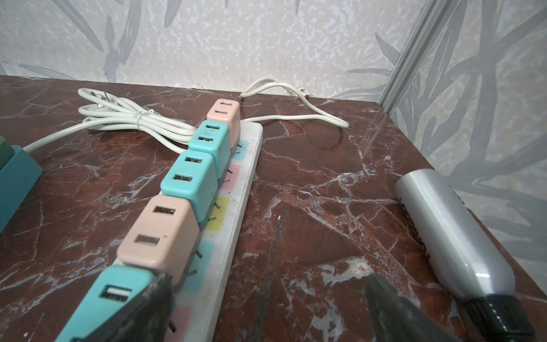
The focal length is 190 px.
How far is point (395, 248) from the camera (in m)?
0.20
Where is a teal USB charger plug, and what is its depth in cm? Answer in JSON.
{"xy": [120, 282], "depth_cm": 8.9}
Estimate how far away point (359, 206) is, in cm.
23.0
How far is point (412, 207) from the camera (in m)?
0.20
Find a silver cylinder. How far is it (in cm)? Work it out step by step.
Location: (473, 272)
Opposite edges: (429, 256), (476, 221)
Span in pixels = √((476 - 429)² + (256 - 221)²) = 59 px
Actual span ≈ 5.1 cm
Distance = focal length × actual span / span in pixels = 190 × 5.1 / 59 = 16.4 cm
